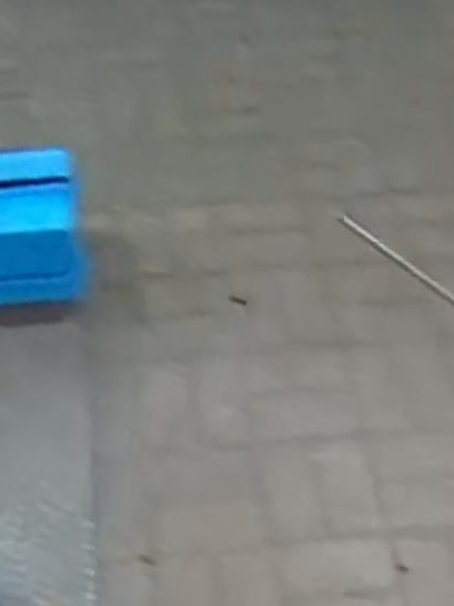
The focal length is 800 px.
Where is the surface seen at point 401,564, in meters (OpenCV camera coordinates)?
(0.299, 0.445, 1.324)

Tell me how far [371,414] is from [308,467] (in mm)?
178

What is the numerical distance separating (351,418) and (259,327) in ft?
0.858

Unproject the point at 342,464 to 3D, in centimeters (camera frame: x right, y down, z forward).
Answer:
(20.9, 29.2, 143.0)

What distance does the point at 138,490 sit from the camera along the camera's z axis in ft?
4.460

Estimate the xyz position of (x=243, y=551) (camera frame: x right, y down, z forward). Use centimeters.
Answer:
(2.9, 42.3, 132.7)

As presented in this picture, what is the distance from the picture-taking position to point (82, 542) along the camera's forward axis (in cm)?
131.0

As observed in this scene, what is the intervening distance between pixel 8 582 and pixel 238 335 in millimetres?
654

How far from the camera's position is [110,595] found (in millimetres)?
1273

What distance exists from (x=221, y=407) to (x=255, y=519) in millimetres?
230

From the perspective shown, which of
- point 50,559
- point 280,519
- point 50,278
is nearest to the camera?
point 50,559

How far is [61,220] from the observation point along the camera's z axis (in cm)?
153.1

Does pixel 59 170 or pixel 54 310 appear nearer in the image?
pixel 59 170

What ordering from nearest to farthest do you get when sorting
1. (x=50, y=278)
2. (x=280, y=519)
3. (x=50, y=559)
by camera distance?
(x=50, y=559) < (x=280, y=519) < (x=50, y=278)

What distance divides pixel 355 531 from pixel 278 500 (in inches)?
5.86

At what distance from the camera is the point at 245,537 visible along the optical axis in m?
1.348

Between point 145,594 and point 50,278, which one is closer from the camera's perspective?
point 145,594

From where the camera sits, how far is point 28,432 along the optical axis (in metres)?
1.466

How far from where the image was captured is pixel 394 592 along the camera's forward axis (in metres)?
1.302

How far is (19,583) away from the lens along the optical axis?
1.220m

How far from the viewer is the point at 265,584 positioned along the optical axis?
1.293 meters

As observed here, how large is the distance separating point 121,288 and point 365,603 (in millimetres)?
796

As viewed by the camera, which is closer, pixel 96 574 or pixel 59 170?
pixel 96 574
